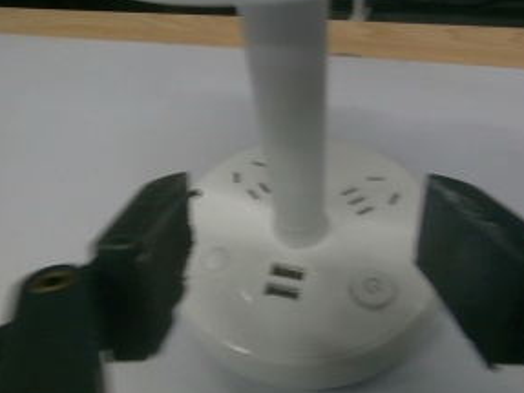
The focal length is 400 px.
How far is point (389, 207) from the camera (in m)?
0.172
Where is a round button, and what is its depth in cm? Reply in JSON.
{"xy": [373, 286], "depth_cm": 14.7}
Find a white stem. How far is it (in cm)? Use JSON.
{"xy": [287, 24], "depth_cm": 10.0}
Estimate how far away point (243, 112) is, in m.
0.278
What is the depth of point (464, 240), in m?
0.079
